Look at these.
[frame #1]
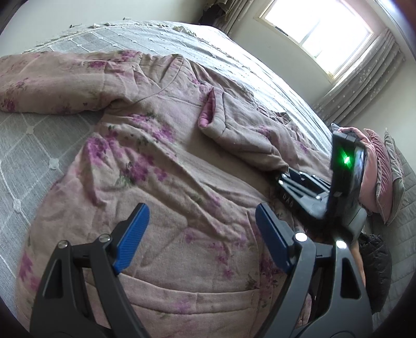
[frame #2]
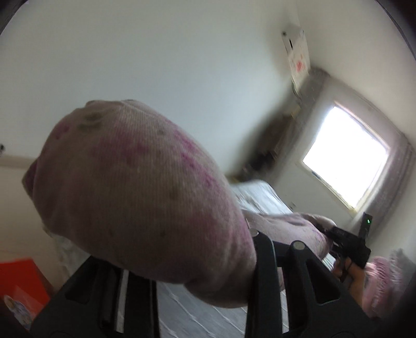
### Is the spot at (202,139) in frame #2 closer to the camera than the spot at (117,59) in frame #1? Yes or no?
no

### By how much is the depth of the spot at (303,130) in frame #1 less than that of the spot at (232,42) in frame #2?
17.6 inches

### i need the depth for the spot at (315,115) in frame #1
about 42.9 inches

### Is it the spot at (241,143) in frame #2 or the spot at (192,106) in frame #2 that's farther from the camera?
the spot at (241,143) in frame #2

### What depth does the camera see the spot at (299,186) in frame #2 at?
about 86.5 inches

